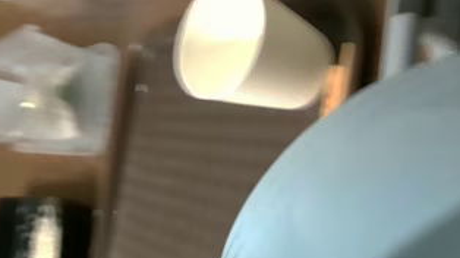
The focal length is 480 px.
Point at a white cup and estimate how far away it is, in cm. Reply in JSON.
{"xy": [255, 56], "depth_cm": 26.1}
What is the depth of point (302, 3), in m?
0.351
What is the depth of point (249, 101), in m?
0.296
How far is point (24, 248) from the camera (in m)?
0.717
